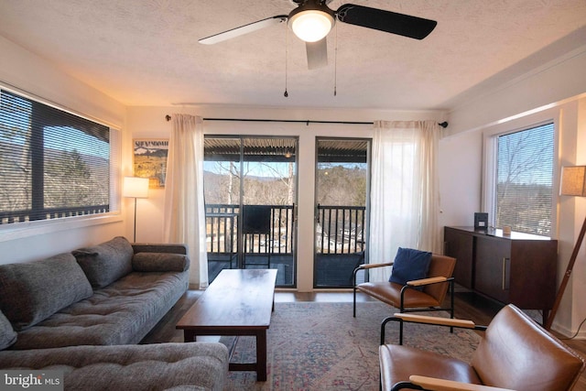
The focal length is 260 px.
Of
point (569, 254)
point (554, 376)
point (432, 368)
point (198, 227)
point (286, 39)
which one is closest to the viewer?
point (554, 376)

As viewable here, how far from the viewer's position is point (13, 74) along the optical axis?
2047 mm

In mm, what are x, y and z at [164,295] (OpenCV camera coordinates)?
(-1174, 911, 2330)

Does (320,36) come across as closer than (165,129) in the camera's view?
Yes

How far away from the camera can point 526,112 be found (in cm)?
244

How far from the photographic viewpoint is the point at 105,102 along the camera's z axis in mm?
3119

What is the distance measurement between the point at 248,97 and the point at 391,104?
185 centimetres

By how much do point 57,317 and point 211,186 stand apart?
2.13 meters

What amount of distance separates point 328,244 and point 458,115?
271cm

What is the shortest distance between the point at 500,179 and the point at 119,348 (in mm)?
4374

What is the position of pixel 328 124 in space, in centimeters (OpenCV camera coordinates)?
(49, -97, 352)

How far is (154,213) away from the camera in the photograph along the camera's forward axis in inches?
140

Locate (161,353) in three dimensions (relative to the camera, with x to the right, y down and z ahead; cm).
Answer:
(-72, 87, 140)

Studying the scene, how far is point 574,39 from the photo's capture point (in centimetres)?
187

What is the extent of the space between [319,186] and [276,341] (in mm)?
2065

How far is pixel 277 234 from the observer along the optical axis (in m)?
4.14

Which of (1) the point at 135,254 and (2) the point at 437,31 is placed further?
(1) the point at 135,254

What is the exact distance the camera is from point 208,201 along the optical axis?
144 inches

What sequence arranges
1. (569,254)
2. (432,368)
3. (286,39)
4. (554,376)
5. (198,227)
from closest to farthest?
(554,376) → (432,368) → (286,39) → (569,254) → (198,227)

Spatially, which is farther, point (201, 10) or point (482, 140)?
point (482, 140)

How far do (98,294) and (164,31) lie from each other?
7.34ft

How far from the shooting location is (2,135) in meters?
1.99

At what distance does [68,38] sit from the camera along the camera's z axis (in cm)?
197
